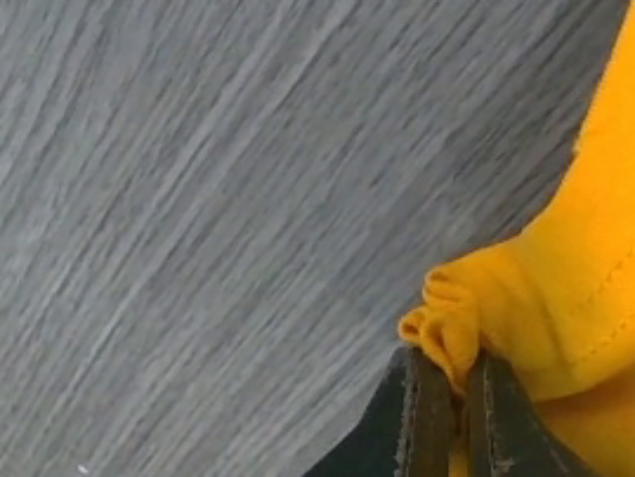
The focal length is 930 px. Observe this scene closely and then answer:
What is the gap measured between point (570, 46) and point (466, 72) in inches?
0.62

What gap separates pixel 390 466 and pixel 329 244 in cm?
6.4

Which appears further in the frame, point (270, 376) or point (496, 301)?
point (270, 376)

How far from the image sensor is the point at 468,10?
0.129 meters

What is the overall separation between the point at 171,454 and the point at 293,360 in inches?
1.56

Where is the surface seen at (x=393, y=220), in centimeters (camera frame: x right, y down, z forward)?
(1.2, -0.3, 14.7)

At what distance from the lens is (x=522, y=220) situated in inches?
5.41

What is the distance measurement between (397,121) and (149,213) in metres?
0.050

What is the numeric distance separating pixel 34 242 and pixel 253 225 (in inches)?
1.83

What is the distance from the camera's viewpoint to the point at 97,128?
164 mm

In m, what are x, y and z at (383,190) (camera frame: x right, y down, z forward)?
(0.011, -0.008, 0.146)

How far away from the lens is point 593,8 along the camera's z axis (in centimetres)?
12.1

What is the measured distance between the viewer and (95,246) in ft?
0.573

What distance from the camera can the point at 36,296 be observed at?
0.186 meters

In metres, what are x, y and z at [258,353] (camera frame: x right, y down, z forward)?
(-0.010, 0.020, 0.169)

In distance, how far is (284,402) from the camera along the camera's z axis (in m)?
0.172

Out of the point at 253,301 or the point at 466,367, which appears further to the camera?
the point at 253,301

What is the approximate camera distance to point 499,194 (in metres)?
0.138

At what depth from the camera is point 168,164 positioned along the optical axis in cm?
16.1

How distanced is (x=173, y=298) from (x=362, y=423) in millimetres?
71

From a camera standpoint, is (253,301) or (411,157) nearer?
(411,157)
